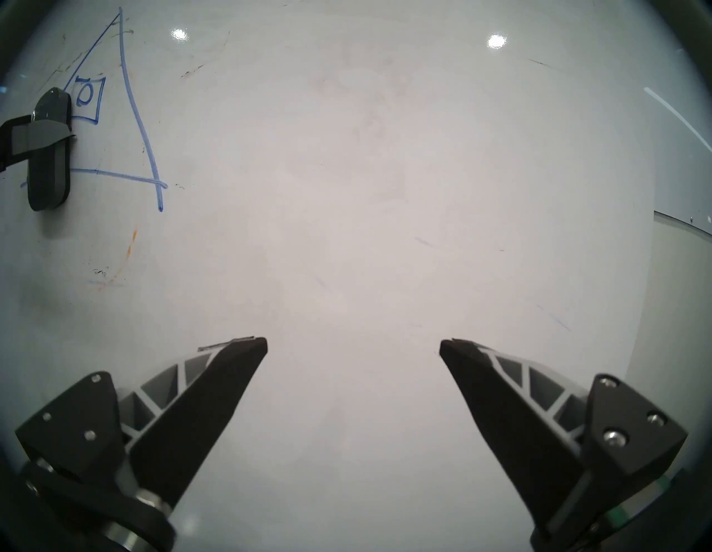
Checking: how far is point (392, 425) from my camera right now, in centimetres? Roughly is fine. Its depth is about 22 centimetres.
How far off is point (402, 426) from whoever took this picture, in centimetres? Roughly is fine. The depth is 22 centimetres.
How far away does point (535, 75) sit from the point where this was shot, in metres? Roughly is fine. 0.19 metres, roughly.
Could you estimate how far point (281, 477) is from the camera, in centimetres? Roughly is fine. Its depth is about 23 centimetres.
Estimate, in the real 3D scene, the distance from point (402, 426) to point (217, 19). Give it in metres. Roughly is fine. 0.38 metres or so.
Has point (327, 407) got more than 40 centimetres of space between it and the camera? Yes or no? No
